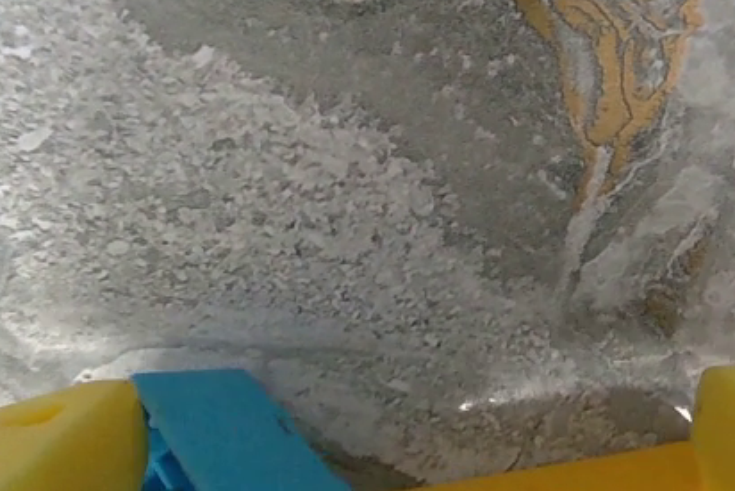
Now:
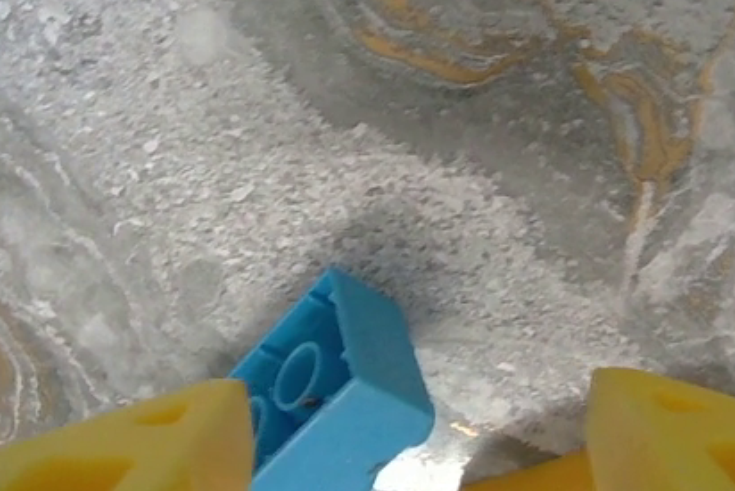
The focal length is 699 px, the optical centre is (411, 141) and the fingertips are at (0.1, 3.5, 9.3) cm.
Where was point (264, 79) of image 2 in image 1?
out of view
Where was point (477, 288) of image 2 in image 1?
[363, 281]
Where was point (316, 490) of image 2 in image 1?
out of view
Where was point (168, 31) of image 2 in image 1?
out of view
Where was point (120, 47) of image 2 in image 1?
out of view
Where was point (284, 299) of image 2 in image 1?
[97, 287]
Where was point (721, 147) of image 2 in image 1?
[705, 103]
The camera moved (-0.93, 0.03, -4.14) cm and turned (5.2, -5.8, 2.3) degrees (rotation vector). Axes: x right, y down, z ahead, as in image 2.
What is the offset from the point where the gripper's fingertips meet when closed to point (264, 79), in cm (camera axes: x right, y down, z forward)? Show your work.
Match in image 1: out of view, so can't triangulate
Depth ~ 14.7 cm
Right of the camera = (x - centre x) * depth / focal length = (264 - 411) * 14.7 / 699 = -3.1 cm
Down from the camera = (y - centre y) * depth / focal length = (79 - 141) * 14.7 / 699 = -1.3 cm
From the fingertips = (right, down, depth) - fingertips = (-3.1, -1.3, 14.7) - (0.1, 3.5, 9.3) = (-3.2, -4.8, 5.4) cm
Between the fingers? no
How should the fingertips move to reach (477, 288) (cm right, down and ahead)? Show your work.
Match in image 1: (363, 281)
Lens distortion: small
With the camera's turn undone = (363, 281) rotated by (-5.2, 5.8, -2.3) degrees = (441, 349)
Disparity in y = 349 - 288 = 61 px
Pixels from centre = 349 - 141 = 208 px
Depth = (focal length * move down - pixels from centre * move ahead) / disparity = (699 * 0.03 - 208 * (-4.14)) / 61 = (20.97 - (-861.12)) / 61 = 882.09 / 61 = 14.5 cm
Right of the camera = (x - centre x) * depth / focal length = (477 - 411) * 14.5 / 699 = 1.4 cm
Down from the camera = (y - centre y) * depth / focal length = (288 - 141) * 14.5 / 699 = 3.0 cm
From the fingertips = (right, down, depth) - fingertips = (1.4, 3.0, 14.5) - (0.1, 3.5, 9.3) = (1.3, -0.5, 5.2) cm
Between the fingers? no
